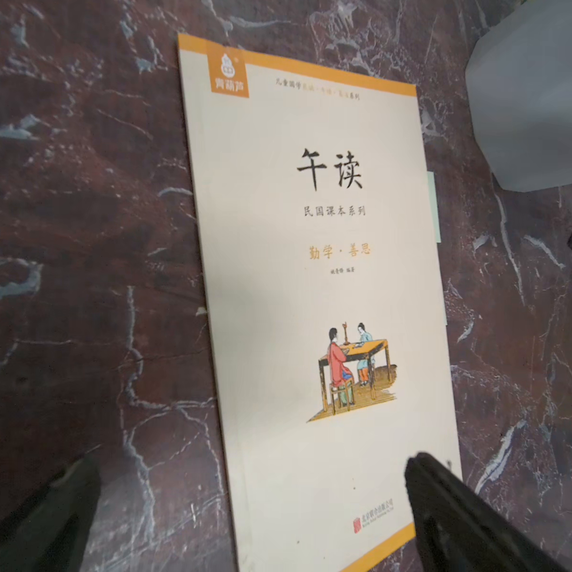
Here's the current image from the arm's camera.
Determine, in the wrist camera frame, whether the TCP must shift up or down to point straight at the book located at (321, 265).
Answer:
up
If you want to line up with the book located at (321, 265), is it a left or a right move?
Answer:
right
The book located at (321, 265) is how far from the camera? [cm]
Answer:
approximately 18 cm
